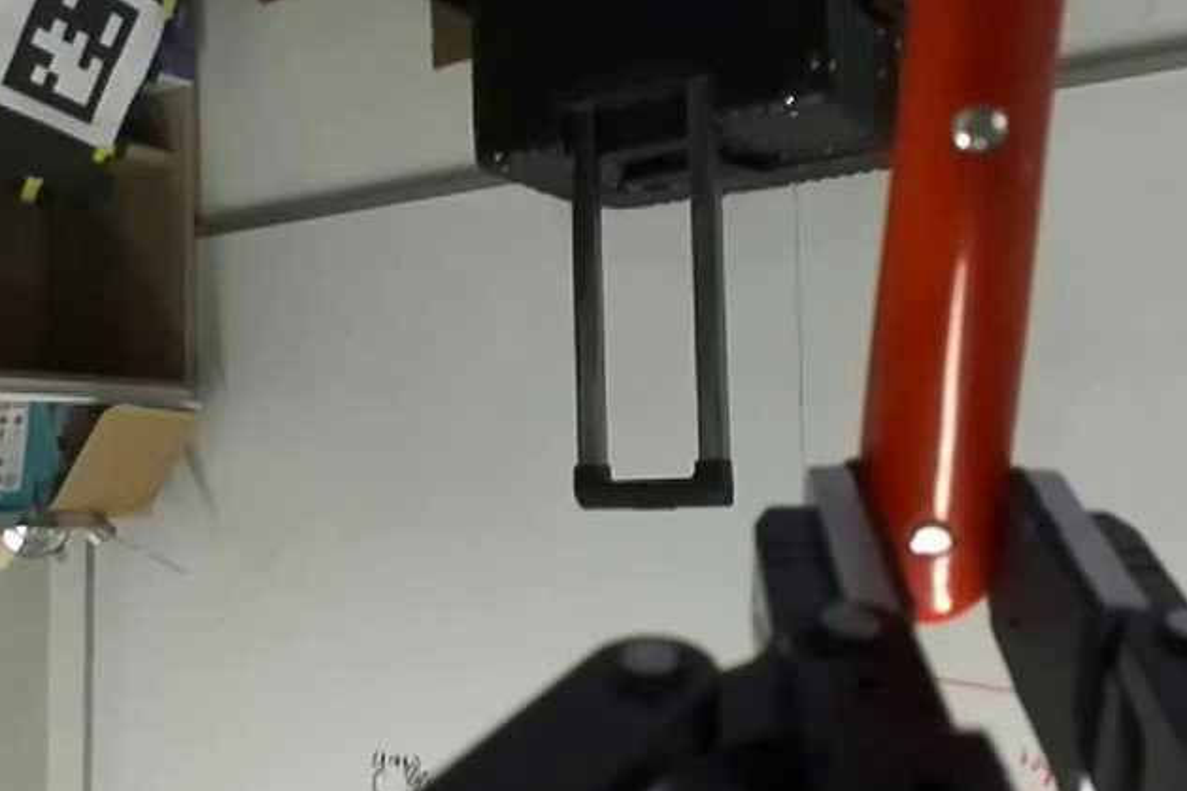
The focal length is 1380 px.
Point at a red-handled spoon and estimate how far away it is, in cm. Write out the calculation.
Location: (976, 201)
Edge pixels: (893, 163), (1045, 179)
Apparent span = √((1045 − 893)² + (179 − 163)²) = 153 px
True span ≈ 1.6 cm
Depth = focal length × true span / apparent span = 1380 × 1.6 / 153 = 14.4 cm
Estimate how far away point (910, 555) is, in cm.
15.9
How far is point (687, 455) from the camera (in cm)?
154.4
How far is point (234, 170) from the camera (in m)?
1.961
